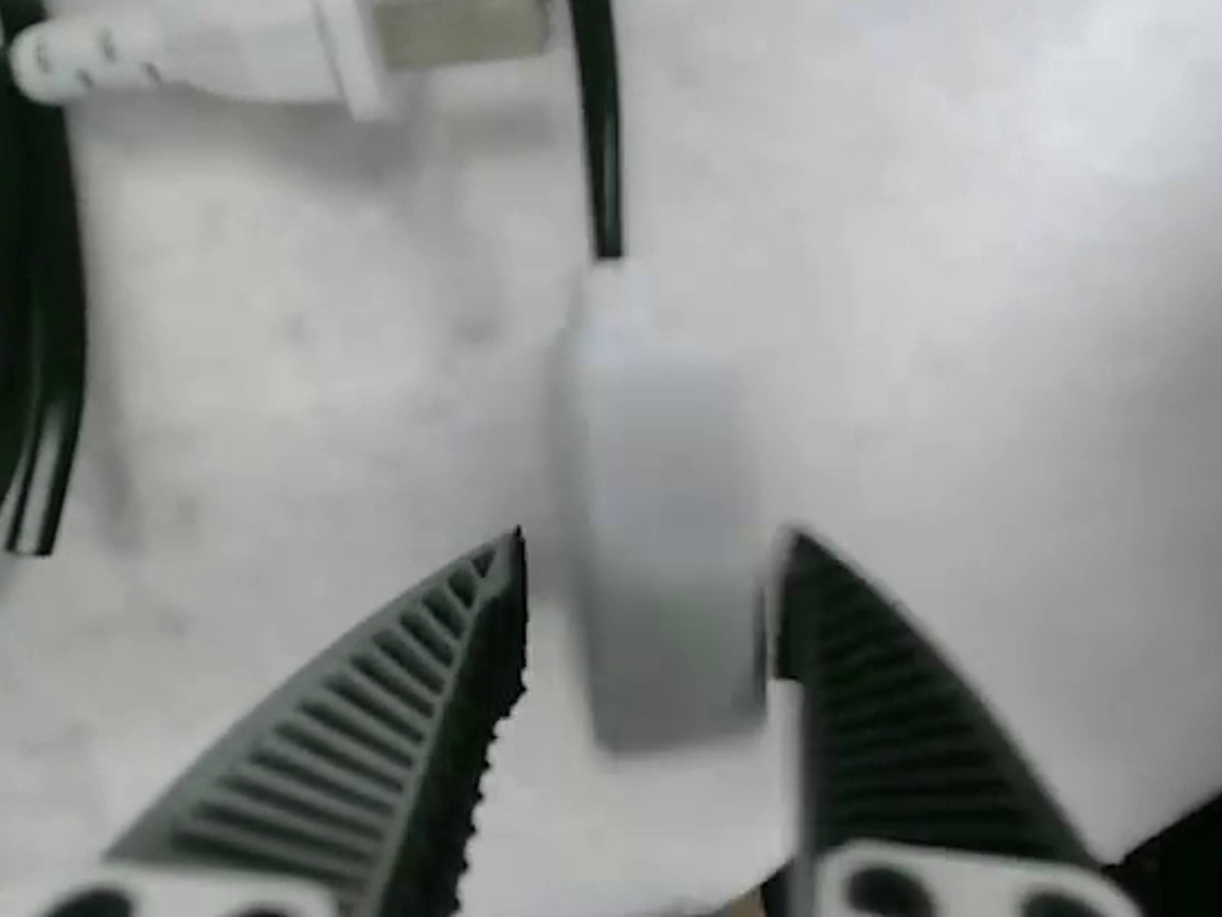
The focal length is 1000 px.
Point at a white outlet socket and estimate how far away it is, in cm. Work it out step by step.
Pixel: (656, 451)
Endpoints: (625, 261), (695, 743)
Apparent size = sqrt((695 - 625)^2 + (743 - 261)^2) = 487 px
Actual size: about 6.5 cm
Depth = focal length * actual size / apparent size = 1000 * 6.5 / 487 = 13.3 cm
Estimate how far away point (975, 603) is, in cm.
15.2
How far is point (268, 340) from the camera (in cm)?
12.8
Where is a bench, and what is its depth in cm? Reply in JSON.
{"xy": [1035, 181], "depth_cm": 11.9}
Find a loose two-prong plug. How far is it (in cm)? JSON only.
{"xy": [302, 47], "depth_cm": 9.4}
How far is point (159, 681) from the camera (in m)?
0.16
